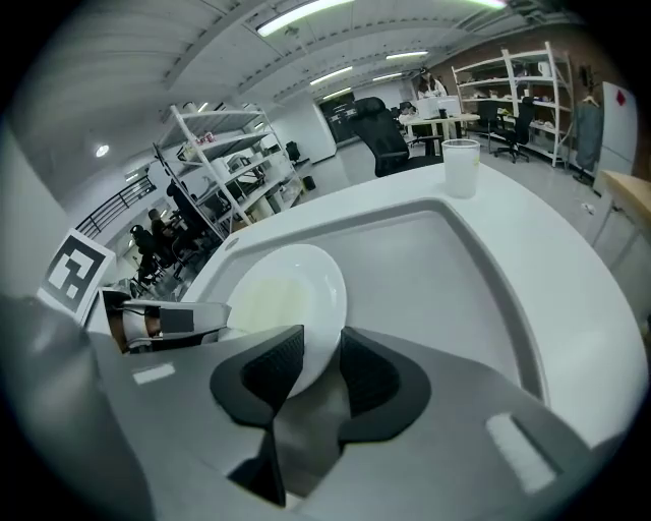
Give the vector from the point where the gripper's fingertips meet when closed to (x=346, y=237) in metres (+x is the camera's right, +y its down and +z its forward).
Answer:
(0.027, -0.069, 0.034)

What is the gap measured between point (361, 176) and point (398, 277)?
2368 millimetres

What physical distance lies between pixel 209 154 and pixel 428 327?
1763mm

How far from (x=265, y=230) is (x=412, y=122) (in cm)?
173.8

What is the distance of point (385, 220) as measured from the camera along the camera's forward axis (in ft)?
0.441

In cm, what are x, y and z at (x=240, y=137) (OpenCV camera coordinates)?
(-86.5, -120.3, 123.5)

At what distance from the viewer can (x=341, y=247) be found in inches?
5.23

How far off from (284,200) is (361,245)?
207.0cm

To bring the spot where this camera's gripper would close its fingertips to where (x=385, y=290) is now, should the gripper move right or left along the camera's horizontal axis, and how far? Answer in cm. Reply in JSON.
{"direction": "right", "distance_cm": 4.5}

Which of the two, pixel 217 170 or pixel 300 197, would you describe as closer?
pixel 217 170

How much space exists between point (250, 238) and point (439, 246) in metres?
0.307

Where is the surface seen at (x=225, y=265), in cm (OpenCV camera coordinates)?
(-15.1, 1.6, 21.0)

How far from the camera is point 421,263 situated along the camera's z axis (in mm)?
92

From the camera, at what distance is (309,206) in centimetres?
28.2

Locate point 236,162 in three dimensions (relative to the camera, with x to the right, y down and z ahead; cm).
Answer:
(-91.4, -95.9, 132.1)

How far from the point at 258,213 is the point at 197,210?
606 mm

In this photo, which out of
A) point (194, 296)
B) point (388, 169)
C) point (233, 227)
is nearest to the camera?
point (194, 296)

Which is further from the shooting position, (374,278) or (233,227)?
(233,227)

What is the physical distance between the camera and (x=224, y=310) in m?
0.132

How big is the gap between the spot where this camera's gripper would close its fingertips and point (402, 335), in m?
0.061

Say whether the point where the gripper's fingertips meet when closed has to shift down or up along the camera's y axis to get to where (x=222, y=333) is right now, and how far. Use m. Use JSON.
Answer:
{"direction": "down", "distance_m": 0.023}

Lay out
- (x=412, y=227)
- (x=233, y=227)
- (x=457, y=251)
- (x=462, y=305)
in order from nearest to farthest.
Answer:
(x=462, y=305), (x=457, y=251), (x=412, y=227), (x=233, y=227)

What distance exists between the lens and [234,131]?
66.01 inches

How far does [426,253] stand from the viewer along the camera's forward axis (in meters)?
0.094

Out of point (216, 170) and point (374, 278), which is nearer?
point (374, 278)

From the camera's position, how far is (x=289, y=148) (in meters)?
3.911

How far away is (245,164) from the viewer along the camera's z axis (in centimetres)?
143.3
